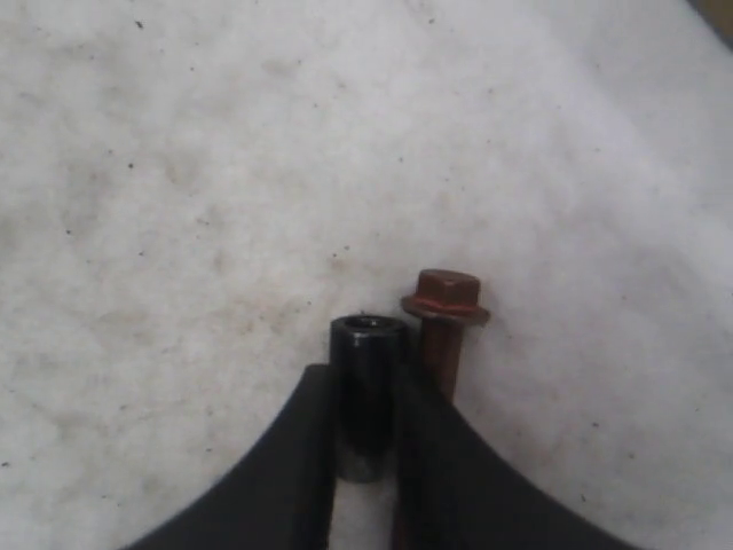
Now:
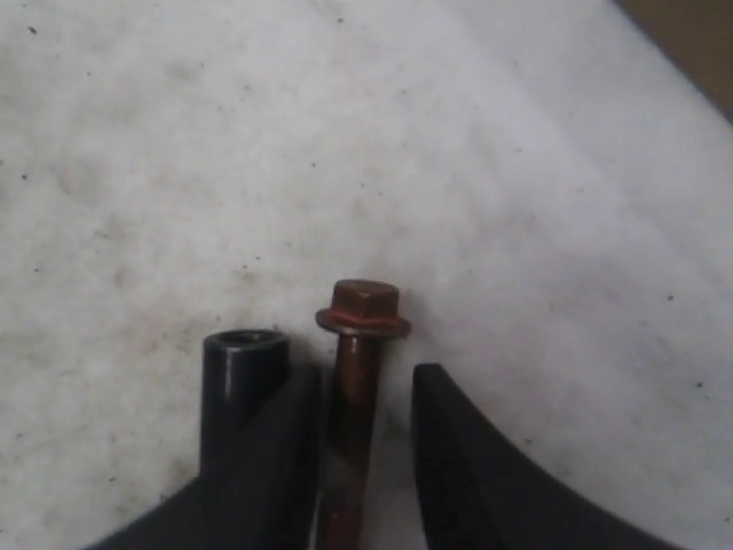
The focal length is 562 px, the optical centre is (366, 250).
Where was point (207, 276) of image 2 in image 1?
[300, 263]
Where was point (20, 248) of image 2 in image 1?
[125, 232]
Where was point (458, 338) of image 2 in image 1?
[534, 327]
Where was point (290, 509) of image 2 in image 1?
on the gripper
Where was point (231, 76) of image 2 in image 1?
[326, 73]
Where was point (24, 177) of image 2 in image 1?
[130, 165]
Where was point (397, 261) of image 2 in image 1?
[478, 253]
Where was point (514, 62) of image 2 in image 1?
[596, 65]
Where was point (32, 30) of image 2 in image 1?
[139, 25]
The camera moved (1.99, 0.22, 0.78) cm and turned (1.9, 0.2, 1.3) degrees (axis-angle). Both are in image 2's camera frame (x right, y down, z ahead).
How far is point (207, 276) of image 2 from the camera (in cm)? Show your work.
In image 1: (300, 263)
Lens distortion: small
Without the rotation = (300, 263) rotated by (-1.9, -0.2, -1.3) degrees = (298, 283)
Parallax in x = 298 − 207 = 91 px
Pixels from centre = 298 − 366 = -68 px
Depth = (focal length × move right − pixels from centre × move ahead) / parallax = (562 × 1.99 − (-68) × 0.78) / 91 = (1118.38 − (-53.04)) / 91 = 1171.42 / 91 = 12.9 cm
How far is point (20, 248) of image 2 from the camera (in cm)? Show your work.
In image 1: (125, 232)
Lens distortion: small
Without the rotation = (125, 232) rotated by (-1.9, -0.2, -1.3) degrees = (123, 256)
Parallax in x = 123 − 20 = 103 px
Pixels from centre = 123 − 366 = -243 px
Depth = (focal length × move right − pixels from centre × move ahead) / parallax = (562 × 1.99 − (-243) × 0.78) / 103 = (1118.38 − (-189.54)) / 103 = 1307.92 / 103 = 12.7 cm
